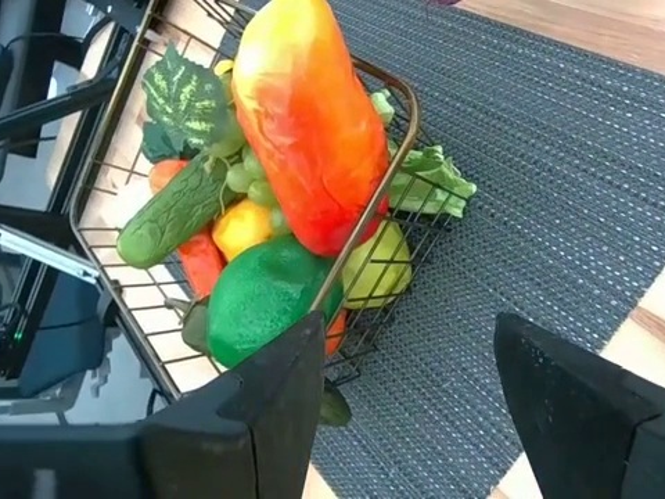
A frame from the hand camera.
What's the straight distance from the basket located at (412, 117) over to the mango-like fruit located at (309, 126)? Round it. Answer in a sentence.
Answer: It's about 2 inches.
Using depth, how far is the point at (304, 255) from the point at (0, 110)? Round it. Answer in a sentence.
Answer: The distance is about 30 inches.
I'd like the distance from the camera to the point at (243, 392). Round it. Answer in a sentence.
Answer: I'd estimate 3 inches.
